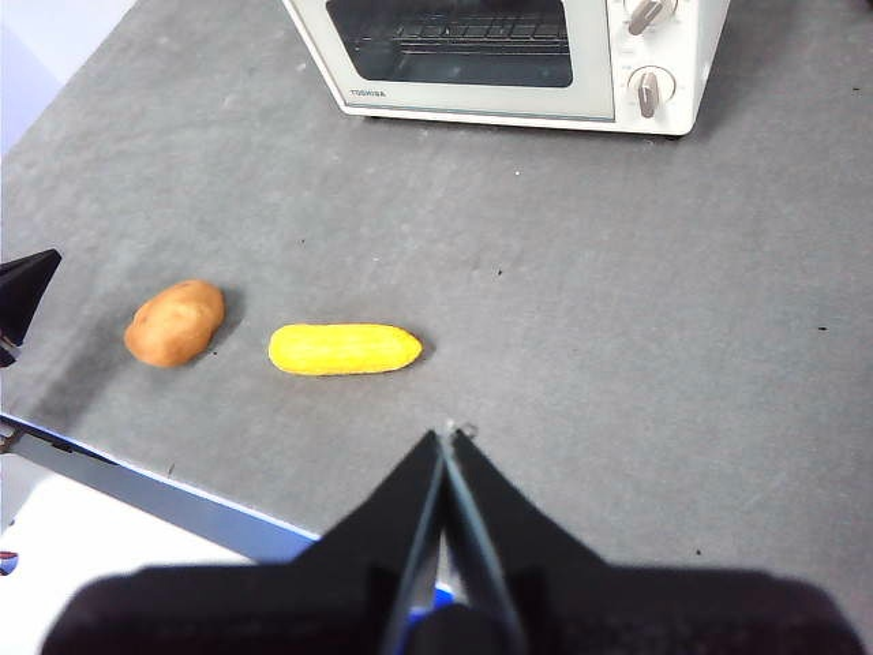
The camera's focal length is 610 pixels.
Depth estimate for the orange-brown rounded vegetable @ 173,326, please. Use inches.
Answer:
21.7
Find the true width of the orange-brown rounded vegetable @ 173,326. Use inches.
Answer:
2.5
